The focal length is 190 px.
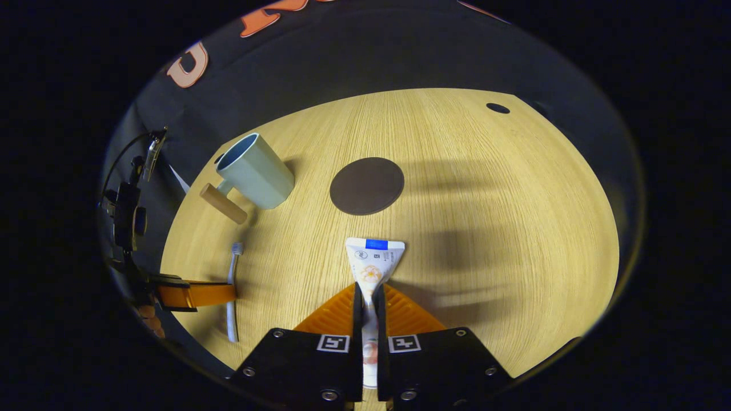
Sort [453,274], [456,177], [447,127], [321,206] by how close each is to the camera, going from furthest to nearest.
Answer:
[447,127] → [321,206] → [456,177] → [453,274]

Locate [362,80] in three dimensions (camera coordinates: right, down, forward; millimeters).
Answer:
(-13, -367, 342)

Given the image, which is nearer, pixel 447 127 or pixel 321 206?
pixel 321 206

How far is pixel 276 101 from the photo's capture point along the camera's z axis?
39.2 centimetres

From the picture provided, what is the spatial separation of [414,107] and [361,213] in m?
0.27

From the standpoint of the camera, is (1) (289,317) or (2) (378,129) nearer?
(1) (289,317)

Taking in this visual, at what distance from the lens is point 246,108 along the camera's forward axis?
392mm

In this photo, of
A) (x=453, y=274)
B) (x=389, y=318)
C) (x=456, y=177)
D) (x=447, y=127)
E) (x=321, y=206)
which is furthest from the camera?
(x=447, y=127)

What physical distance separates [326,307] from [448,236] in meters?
0.12

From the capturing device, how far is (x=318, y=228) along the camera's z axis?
19.7cm

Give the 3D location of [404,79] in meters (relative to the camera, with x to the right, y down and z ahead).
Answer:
(0.089, -0.365, 0.329)

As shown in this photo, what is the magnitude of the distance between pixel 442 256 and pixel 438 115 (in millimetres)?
272

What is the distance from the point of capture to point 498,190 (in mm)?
165

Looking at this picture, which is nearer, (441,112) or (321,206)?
(321,206)

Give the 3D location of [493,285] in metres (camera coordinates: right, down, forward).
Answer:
(0.110, 0.074, 0.119)

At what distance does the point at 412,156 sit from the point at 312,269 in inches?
7.53

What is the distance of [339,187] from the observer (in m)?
0.22

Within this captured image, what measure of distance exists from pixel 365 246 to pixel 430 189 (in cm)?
9.9

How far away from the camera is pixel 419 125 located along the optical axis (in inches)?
10.07

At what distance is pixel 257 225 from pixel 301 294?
13.1 cm

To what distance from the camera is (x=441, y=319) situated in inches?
4.62

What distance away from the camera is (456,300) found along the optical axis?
4.84 inches

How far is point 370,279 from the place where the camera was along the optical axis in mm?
131
